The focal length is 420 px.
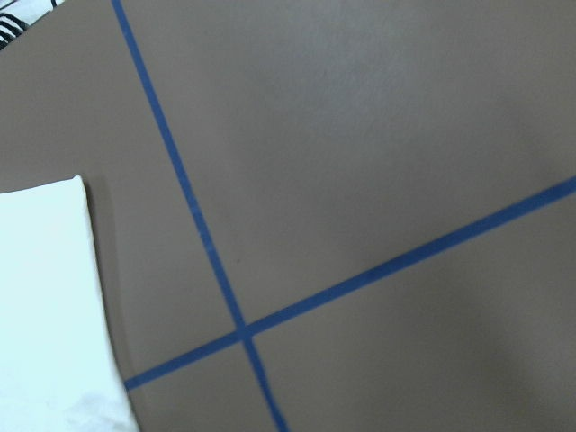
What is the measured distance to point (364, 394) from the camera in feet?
1.023

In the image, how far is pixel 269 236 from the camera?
34.8 centimetres

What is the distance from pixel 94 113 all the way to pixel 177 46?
0.111m

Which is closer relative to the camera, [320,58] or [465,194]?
[465,194]

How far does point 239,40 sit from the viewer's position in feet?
1.227

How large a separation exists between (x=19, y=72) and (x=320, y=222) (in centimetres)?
39.1

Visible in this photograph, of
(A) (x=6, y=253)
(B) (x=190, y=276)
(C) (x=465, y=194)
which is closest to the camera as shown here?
(C) (x=465, y=194)

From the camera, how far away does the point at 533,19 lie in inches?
11.64

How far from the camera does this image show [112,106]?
0.416m

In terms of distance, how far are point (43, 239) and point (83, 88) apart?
0.162 m

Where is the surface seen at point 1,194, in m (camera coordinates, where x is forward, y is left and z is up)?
(0.457, 0.317, 0.022)

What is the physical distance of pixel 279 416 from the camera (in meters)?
0.332

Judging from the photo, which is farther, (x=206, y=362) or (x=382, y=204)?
(x=206, y=362)

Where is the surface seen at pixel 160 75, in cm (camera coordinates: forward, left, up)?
(40.0, 12.3, 13.4)

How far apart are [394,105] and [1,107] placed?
17.17 inches

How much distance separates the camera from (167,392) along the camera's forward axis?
0.366 metres

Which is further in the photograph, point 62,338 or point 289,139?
point 62,338

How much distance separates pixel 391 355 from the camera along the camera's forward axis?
30.8 cm

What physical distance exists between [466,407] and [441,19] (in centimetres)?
28.4

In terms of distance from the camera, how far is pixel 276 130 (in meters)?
0.354

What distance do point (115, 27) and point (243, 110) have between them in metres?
0.178

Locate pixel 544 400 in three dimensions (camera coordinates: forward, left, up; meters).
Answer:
(0.273, -0.169, -0.123)

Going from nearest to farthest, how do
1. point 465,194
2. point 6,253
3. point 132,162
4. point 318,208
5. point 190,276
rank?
point 465,194
point 318,208
point 190,276
point 132,162
point 6,253
